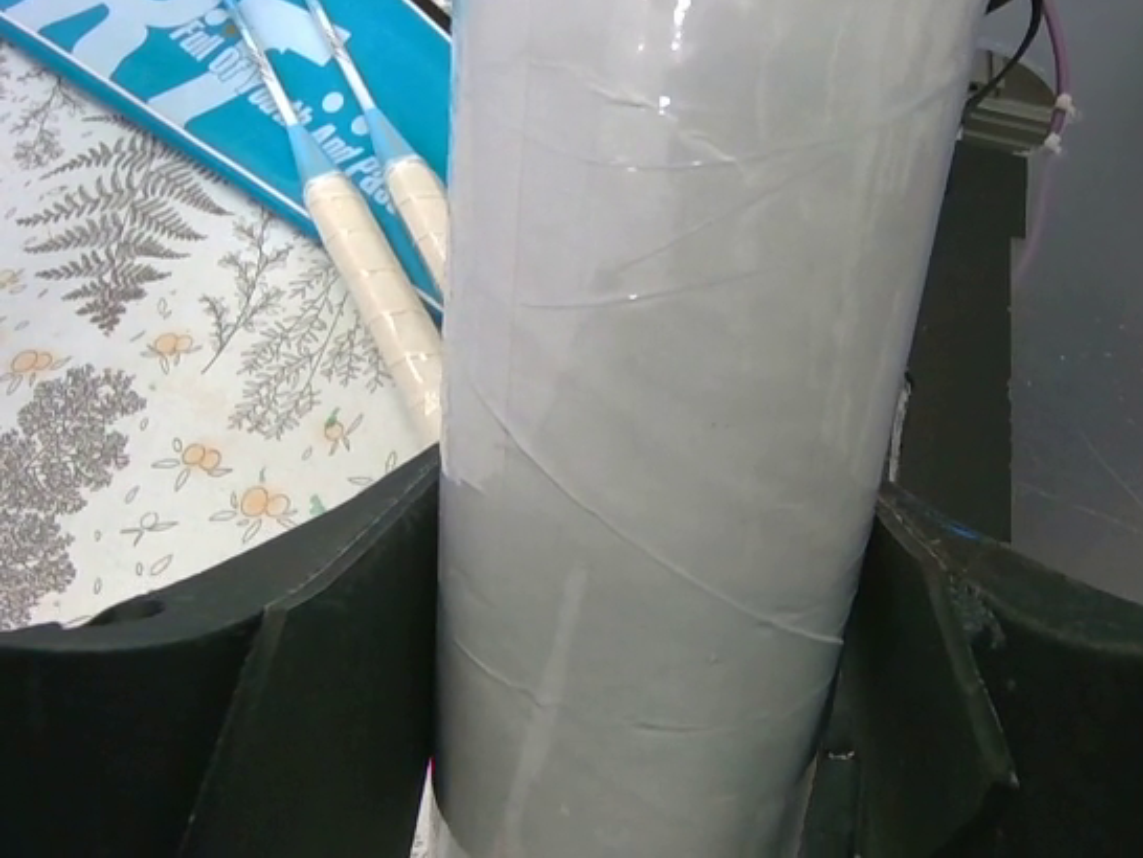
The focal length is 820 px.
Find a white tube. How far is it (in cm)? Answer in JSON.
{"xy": [714, 74], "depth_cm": 7.4}
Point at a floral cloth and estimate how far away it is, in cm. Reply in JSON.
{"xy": [197, 396], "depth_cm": 36.4}
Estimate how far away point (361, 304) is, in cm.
36.1
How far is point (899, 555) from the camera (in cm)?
10.0
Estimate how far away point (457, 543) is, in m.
0.101
